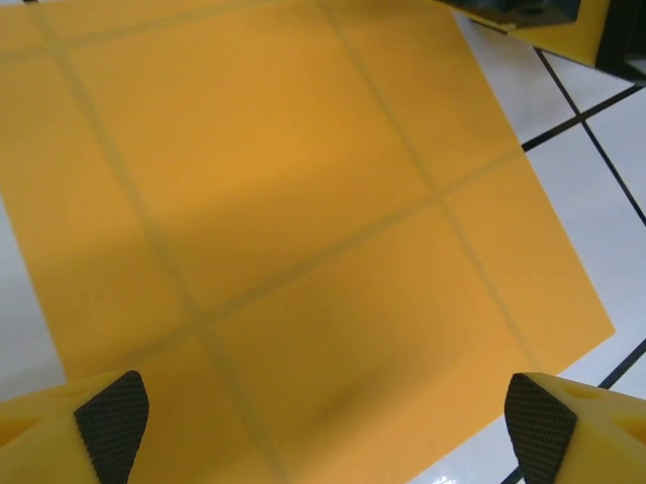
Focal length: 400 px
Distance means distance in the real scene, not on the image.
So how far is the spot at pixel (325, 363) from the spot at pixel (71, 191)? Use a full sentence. Measured in 3D, the distance from the spot at pixel (325, 363) to the spot at pixel (71, 191) is 3.7 inches.
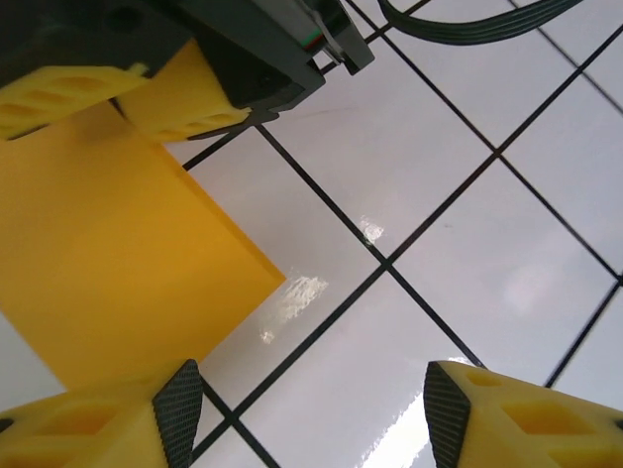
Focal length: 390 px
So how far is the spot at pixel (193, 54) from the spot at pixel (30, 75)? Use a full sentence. Measured in 3D, the distance from the spot at pixel (193, 54) to the spot at pixel (30, 75) is 2.3 inches.
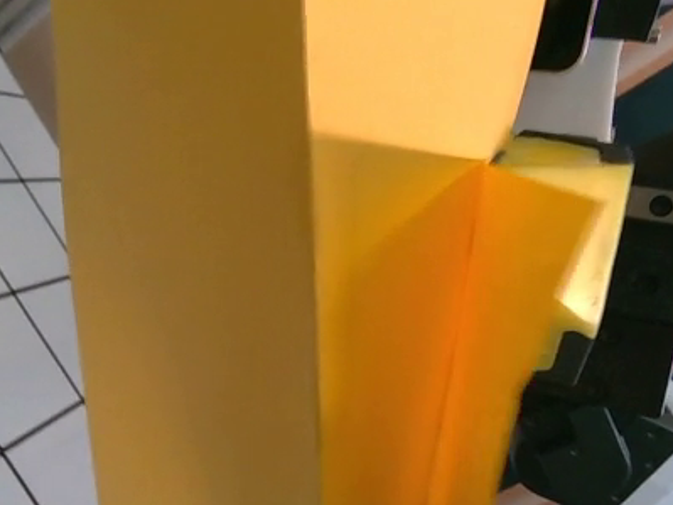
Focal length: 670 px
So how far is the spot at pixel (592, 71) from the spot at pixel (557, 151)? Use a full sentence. Measured in 3D, the distance from the spot at pixel (592, 71) to the spot at pixel (557, 151) is 2.7 inches.
